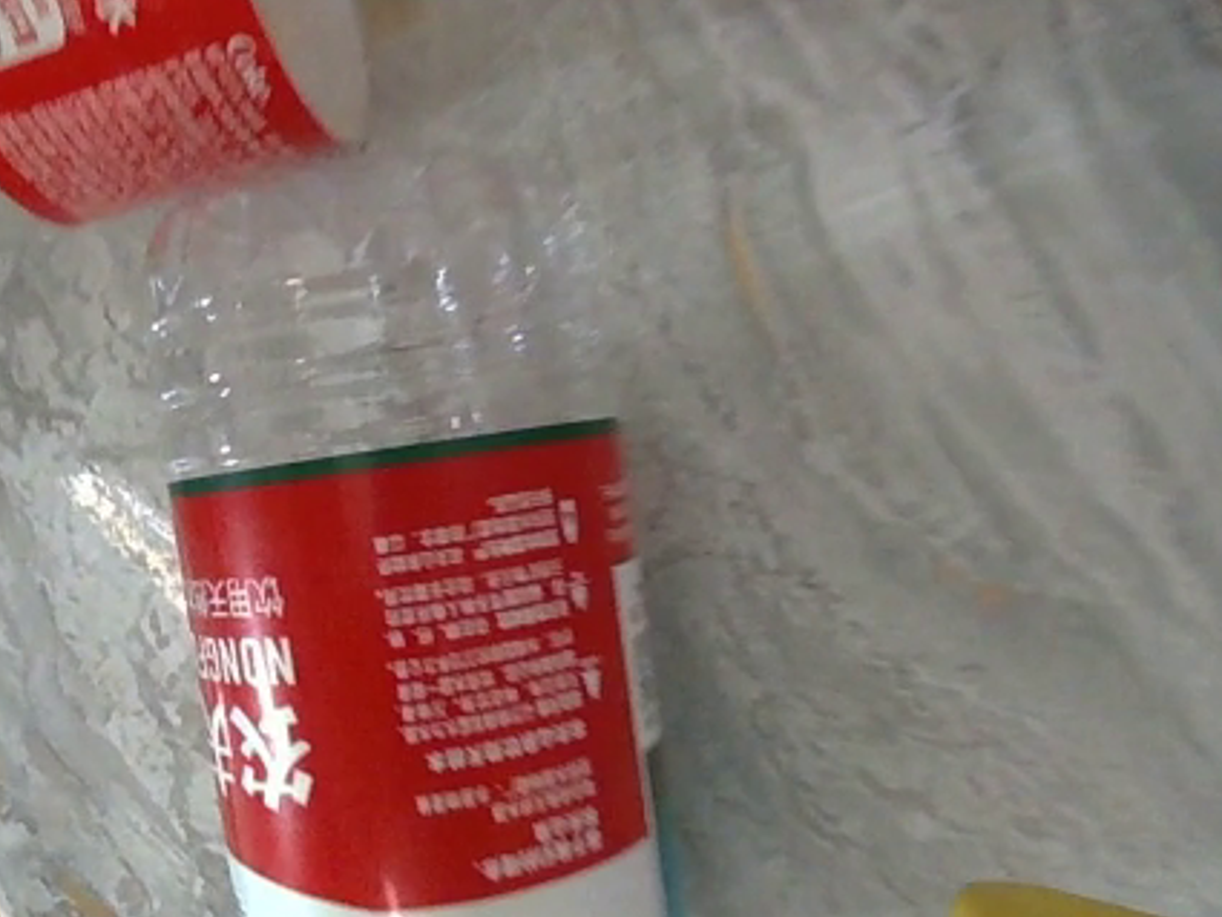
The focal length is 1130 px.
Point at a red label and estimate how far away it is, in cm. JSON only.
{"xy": [406, 607], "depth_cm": 12.8}
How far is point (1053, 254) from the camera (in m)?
0.168
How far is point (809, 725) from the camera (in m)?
0.181
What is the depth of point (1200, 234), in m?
0.163
